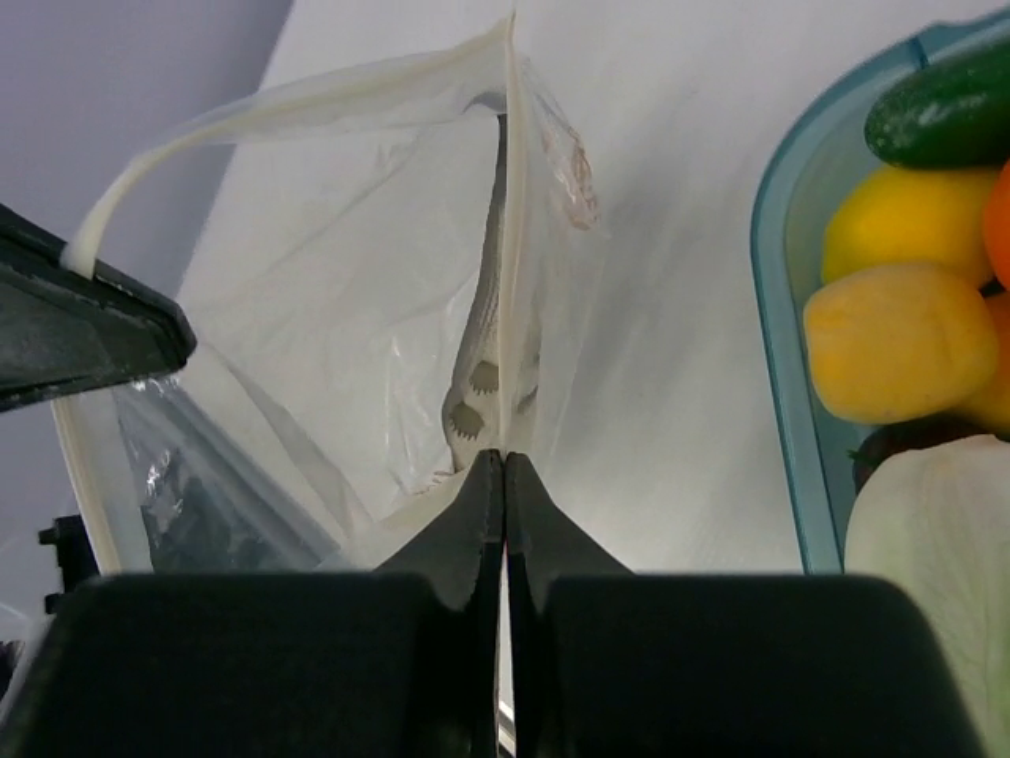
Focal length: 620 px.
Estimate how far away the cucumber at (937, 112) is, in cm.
21.6
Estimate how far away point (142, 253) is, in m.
0.666
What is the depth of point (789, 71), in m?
0.342
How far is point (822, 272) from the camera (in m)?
0.265
